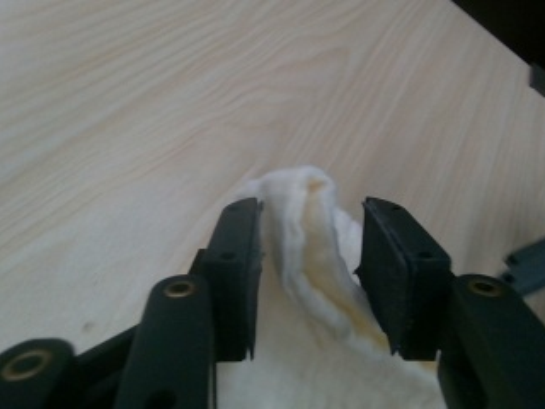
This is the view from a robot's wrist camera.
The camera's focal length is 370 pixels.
Estimate the depth separation of the point at (528, 40) relative to the cloth at (307, 256). Measure in inches.
12 inches farther.
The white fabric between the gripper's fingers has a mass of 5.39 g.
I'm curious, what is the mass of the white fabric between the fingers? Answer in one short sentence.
The white fabric has a mass of 5.39 g.
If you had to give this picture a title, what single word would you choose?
Grasp
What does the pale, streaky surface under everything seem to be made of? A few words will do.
Light wood or wood-look laminate
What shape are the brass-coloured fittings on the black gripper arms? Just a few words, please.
Round, like small rings
